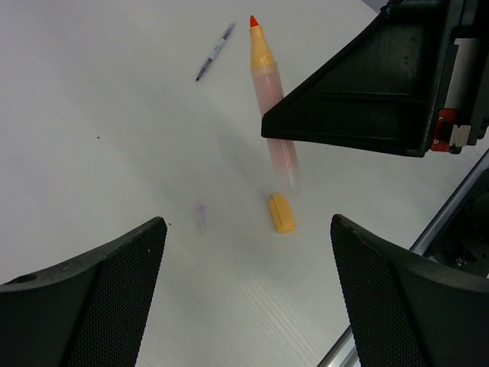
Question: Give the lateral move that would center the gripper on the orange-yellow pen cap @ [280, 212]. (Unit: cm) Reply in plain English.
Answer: The left-right offset of the orange-yellow pen cap @ [280, 212] with respect to the end effector is 3.8 cm right.

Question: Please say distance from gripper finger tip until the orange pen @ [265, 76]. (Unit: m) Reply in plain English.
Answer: The orange pen @ [265, 76] lies roughly 0.077 m from the fingertips.

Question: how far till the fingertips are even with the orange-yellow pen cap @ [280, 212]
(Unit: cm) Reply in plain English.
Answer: Ignoring sideways offset, the orange-yellow pen cap @ [280, 212] is ahead of the fingertips along the tool axis by 11.2 cm.

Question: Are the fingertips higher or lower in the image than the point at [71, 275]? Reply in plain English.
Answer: The fingertips are higher in the image.

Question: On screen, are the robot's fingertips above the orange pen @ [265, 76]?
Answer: No.

